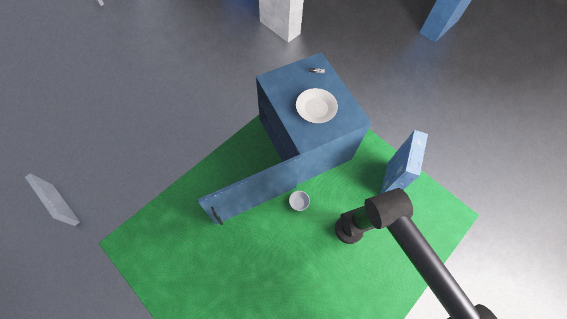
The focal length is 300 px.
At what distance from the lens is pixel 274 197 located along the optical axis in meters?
1.379

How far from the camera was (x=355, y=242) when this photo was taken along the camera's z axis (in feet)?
4.218

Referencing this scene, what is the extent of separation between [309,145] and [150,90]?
6.489ft

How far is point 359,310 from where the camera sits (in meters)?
1.194

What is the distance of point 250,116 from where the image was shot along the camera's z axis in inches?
97.71

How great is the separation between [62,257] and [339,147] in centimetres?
197.2

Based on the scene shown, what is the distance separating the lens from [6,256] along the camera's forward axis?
1.980 meters

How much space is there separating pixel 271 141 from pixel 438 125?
1.681m

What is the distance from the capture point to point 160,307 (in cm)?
118.2

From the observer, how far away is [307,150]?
3.649 feet

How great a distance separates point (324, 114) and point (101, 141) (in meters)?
1.975

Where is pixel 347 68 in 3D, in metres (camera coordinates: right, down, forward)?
(0.577, -0.830, 2.727)

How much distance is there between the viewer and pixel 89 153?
2.306m

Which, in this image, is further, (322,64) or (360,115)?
(322,64)

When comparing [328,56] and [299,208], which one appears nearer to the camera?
[299,208]

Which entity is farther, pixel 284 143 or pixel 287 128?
pixel 284 143

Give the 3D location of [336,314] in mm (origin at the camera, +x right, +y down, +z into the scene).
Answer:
(211, 611, 1187)
